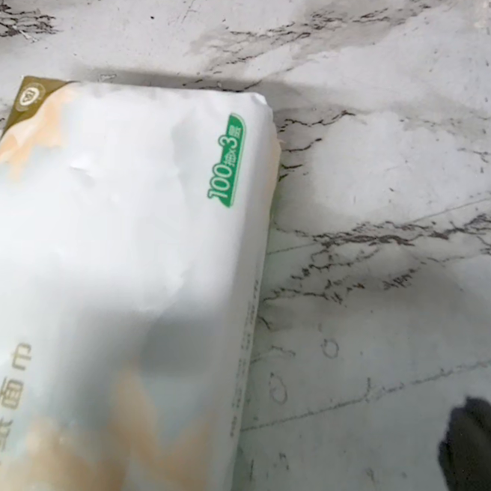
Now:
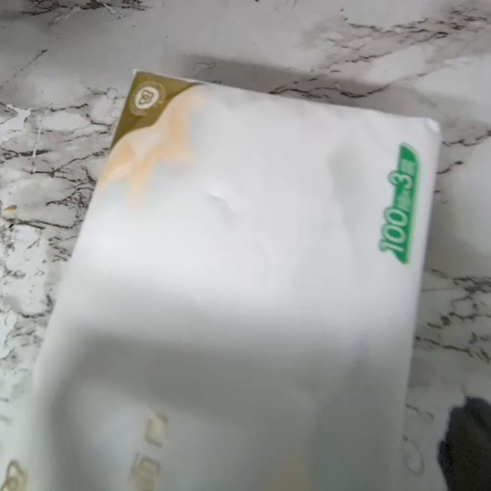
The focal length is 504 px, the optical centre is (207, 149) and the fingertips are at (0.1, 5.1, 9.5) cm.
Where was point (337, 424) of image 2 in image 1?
[166, 337]
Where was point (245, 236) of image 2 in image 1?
[101, 197]
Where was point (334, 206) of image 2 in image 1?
[173, 167]
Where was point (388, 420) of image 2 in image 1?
[211, 333]
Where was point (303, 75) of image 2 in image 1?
[190, 78]
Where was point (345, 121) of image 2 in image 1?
[188, 100]
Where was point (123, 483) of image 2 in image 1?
out of view
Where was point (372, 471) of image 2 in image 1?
[194, 370]
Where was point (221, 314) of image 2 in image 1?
[78, 261]
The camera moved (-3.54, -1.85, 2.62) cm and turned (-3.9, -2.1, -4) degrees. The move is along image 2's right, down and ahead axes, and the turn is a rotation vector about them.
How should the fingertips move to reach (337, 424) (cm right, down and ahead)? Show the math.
Same point in image 1: (166, 337)
Lens distortion: small
Corrected for the turn = (166, 337) rotated by (3.9, 2.1, 4) degrees = (174, 296)
Parallax in x = 174 - 337 = -163 px
Pixels from centre = 174 - 207 = -33 px
Depth = (focal length · move right - pixels from centre · move ahead) / parallax = (504 · (-3.54) - (-33) · 2.62) / (-163) = (-1784.16 - (-86.46)) / (-163) = -1697.7 / (-163) = 10.4 cm
Right of the camera ≈ 2.7 cm
Down from the camera ≈ 5.3 cm
Offset = (right, down, depth) - fingertips = (2.7, 5.3, 10.4) - (0.1, 5.1, 9.5) = (2.6, 0.2, 0.9) cm
Would closing now pinch that exact spot? maybe
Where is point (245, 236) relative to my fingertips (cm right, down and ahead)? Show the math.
Same point in image 1: (101, 197)
Lens distortion: small
Corrected for the turn = (101, 197) rotated by (3.9, 2.1, 4) degrees = (119, 156)
Parallax in x = 119 - 245 = -126 px
Pixels from centre = 119 - 207 = -88 px
Depth = (focal length · move right - pixels from centre · move ahead) / parallax = (504 · (-3.54) - (-88) · 2.62) / (-126) = (-1784.16 - (-230.56)) / (-126) = -1553.6 / (-126) = 12.3 cm
Right of the camera = (x - centre x) · depth / focal length = (245 - 207) · 12.3 / 504 = 0.9 cm
Down from the camera = (y - centre y) · depth / focal length = (236 - 149) · 12.3 / 504 = 2.1 cm
Offset = (right, down, depth) - fingertips = (0.9, 2.1, 12.3) - (0.1, 5.1, 9.5) = (0.8, -3.0, 2.8) cm
Would closing now pinch that exact spot? no
